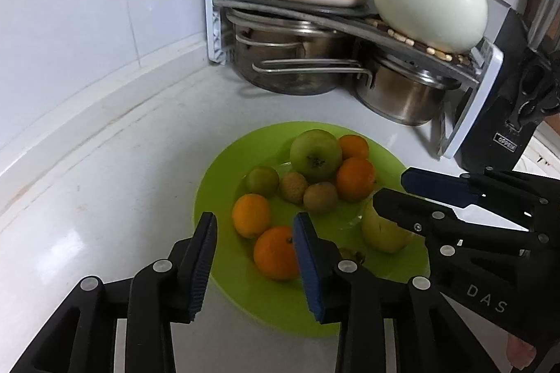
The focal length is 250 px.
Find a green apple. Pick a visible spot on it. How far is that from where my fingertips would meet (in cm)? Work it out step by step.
Where the fingertips would meet: at (254, 220), depth ≈ 13.1 cm
Green apple: at (315, 154), depth ≈ 21.8 cm
Ahead = object depth - fingertip depth = 21.8 - 13.1 = 8.7 cm
Right of the fingertips ≈ 5.3 cm
Down from the fingertips ≈ -3.5 cm
Straight-line distance = sqrt(ahead^2 + right^2 + down^2) = sqrt(8.7^2 + 5.3^2 + (-3.5)^2) = 10.8 cm
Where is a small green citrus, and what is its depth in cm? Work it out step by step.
Position in the image: (262, 180)
Edges: (246, 176), (278, 185)
Size in the image = sqrt((278 - 246)^2 + (185 - 176)^2) = 33 px
Physical size ≈ 3.0 cm
Depth = focal length * physical size / size in the image = 250 * 3.0 / 33 = 22.7 cm
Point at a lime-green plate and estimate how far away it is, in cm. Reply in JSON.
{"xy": [278, 307], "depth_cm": 15.1}
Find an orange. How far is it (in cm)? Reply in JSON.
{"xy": [276, 252], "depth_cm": 16.0}
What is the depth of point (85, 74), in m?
0.256
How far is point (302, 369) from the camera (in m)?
0.128
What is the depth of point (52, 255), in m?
0.172
